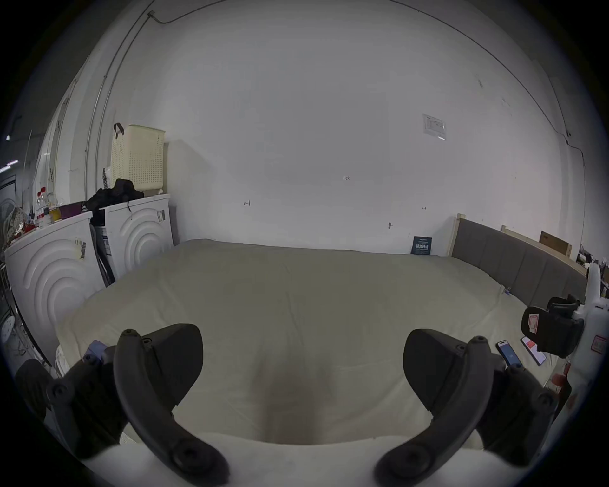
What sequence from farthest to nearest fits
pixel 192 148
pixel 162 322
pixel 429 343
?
pixel 192 148, pixel 162 322, pixel 429 343

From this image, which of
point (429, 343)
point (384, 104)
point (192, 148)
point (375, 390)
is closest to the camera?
point (429, 343)

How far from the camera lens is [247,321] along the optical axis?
48.2 cm

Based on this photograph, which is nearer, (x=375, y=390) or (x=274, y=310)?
(x=375, y=390)

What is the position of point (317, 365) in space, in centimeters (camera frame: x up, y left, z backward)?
(-28.3, -3.0, -35.9)

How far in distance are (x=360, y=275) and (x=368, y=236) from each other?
1.565 feet

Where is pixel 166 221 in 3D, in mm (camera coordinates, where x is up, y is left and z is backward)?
(164, 998, -1046)

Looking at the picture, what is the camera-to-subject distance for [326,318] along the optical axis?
20.55 inches

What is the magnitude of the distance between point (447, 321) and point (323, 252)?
0.780 meters

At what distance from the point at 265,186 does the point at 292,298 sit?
31.36 inches

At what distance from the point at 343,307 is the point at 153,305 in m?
0.666

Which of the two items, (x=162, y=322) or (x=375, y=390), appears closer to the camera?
(x=375, y=390)

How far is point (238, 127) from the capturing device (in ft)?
3.285

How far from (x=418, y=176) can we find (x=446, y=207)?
1.178 ft

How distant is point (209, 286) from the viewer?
628mm

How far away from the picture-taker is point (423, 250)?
1.210 metres

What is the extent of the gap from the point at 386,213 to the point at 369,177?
27.3cm

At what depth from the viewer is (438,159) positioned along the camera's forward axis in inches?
39.34

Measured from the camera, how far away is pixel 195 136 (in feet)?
3.326

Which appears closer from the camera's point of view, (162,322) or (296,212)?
(162,322)

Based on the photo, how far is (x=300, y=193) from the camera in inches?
44.66

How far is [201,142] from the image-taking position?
103.0 cm

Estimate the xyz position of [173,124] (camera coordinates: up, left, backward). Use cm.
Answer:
(95.6, 104.7, -97.1)
